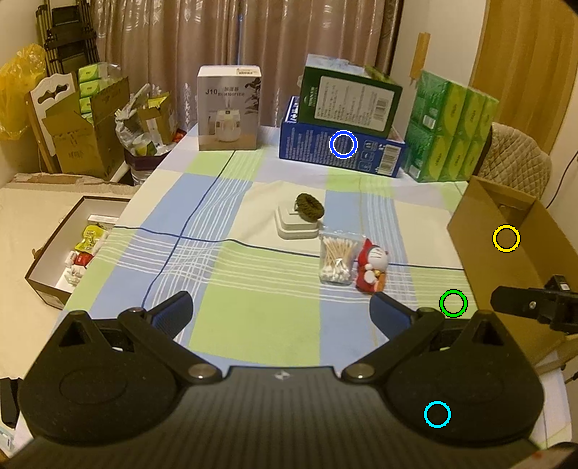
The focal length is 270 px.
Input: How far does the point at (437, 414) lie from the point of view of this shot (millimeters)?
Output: 40 millimetres
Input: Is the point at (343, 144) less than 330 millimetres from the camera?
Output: No
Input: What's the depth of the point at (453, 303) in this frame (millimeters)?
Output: 341 millimetres
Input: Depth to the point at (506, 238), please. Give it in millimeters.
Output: 285 millimetres
